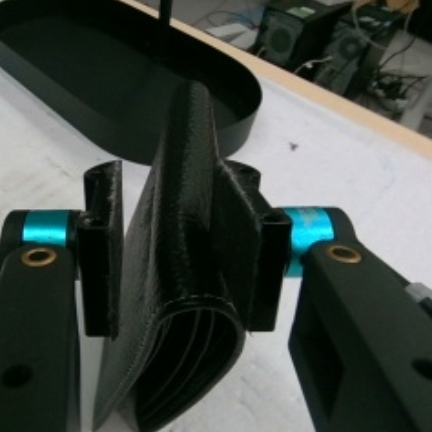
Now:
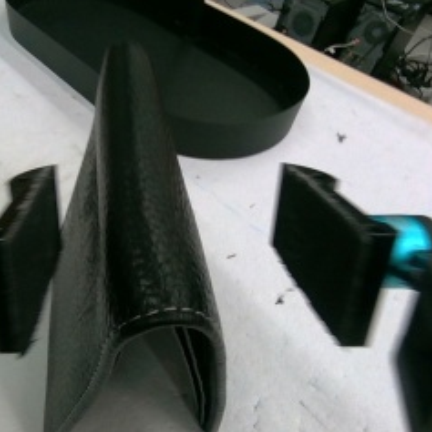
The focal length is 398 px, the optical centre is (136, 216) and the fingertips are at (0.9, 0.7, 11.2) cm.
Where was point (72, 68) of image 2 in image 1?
[46, 87]
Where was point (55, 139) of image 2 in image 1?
[30, 152]
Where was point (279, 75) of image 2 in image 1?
[239, 91]
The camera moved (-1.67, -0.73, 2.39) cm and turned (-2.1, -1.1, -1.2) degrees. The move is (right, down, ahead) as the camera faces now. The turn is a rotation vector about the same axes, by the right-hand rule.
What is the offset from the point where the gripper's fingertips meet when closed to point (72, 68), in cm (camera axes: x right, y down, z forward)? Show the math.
Match in image 1: (46, 87)
Lens distortion: small
Corrected for the turn = (46, 87) rotated by (2.1, 1.1, 1.2) degrees = (56, 69)
Shift in x = 56 − 72 = -16 px
Pixels from centre = 56 − 136 = -80 px
Depth = (focal length × move right − pixels from centre × move ahead) / shift = (398 × (-1.67) − (-80) × 2.39) / (-16) = (-664.66 − (-191.2)) / (-16) = -473.46 / (-16) = 29.6 cm
Right of the camera = (x − centre x) × depth / focal length = (72 − 136) × 29.6 / 398 = -4.8 cm
Down from the camera = (y − centre y) × depth / focal length = (68 − 216) × 29.6 / 398 = -11.0 cm
Offset = (right, down, depth) − fingertips = (-4.8, -11.0, 29.6) − (0.9, 0.7, 11.2) = (-5.7, -11.7, 18.4) cm
Would the fingertips close on that exact spot? no
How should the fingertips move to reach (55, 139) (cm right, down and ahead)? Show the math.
Match in image 1: (30, 152)
Lens distortion: small
Corrected for the turn = (30, 152) rotated by (2.1, 1.1, 1.2) degrees = (39, 135)
Shift in x = 39 − 55 = -16 px
Pixels from centre = 39 − 136 = -97 px
Depth = (focal length × move right − pixels from centre × move ahead) / shift = (398 × (-1.67) − (-97) × 2.39) / (-16) = (-664.66 − (-231.83)) / (-16) = -432.83 / (-16) = 27.1 cm
Right of the camera = (x − centre x) × depth / focal length = (55 − 136) × 27.1 / 398 = -5.5 cm
Down from the camera = (y − centre y) × depth / focal length = (139 − 216) × 27.1 / 398 = -5.2 cm
Offset = (right, down, depth) − fingertips = (-5.5, -5.2, 27.1) − (0.9, 0.7, 11.2) = (-6.4, -5.9, 15.9) cm
Would the fingertips close on that exact spot? no
